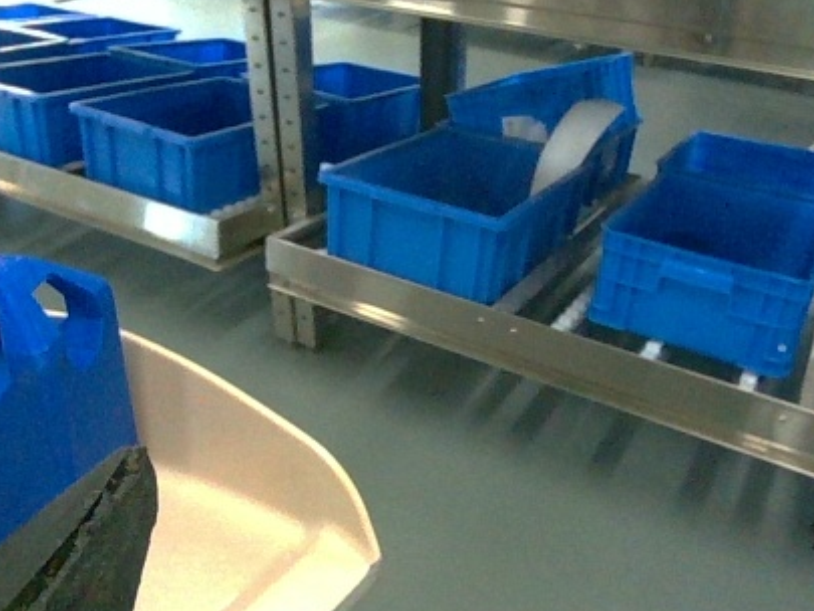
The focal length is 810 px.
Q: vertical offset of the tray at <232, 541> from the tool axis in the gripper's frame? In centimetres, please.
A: Move 12.2 centimetres down.
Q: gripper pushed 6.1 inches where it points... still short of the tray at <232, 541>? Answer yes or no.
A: no
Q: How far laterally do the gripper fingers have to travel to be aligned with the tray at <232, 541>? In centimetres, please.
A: Should be 6.3 centimetres left.
